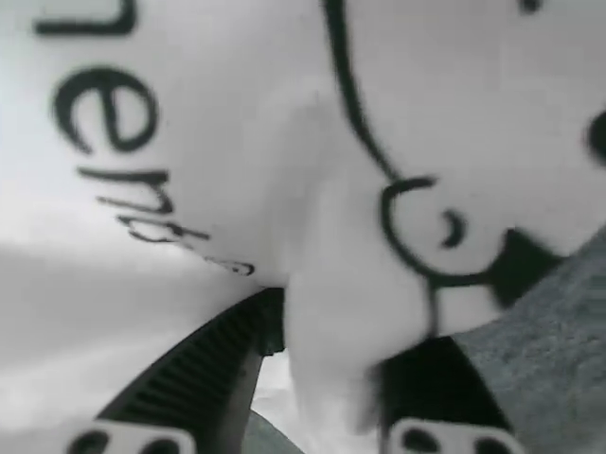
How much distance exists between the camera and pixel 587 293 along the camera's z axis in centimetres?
13.0

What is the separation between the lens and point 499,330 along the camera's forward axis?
0.451ft

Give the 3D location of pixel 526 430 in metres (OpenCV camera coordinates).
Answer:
(0.090, 0.085, 0.178)

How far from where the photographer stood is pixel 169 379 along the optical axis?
89mm

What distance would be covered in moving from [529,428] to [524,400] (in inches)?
0.95

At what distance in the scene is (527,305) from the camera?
131mm

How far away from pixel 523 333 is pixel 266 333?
3.30 inches

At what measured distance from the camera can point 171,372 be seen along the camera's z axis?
91 millimetres

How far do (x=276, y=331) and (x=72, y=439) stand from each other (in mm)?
60

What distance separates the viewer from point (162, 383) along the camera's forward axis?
0.09 m

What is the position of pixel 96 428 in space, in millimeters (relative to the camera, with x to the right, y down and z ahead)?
(-37, 35, 74)

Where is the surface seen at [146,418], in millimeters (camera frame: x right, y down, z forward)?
(-31, 36, 80)

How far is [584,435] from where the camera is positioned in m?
0.19

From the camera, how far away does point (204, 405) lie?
0.282 ft

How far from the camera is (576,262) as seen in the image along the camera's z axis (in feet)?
0.40

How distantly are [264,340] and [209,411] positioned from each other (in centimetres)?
3.6
